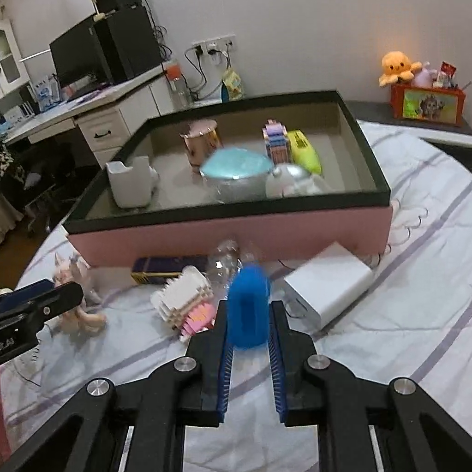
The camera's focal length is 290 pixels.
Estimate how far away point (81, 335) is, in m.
0.20
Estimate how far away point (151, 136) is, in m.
0.39
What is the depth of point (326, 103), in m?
0.34
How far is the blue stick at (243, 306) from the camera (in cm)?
12.1
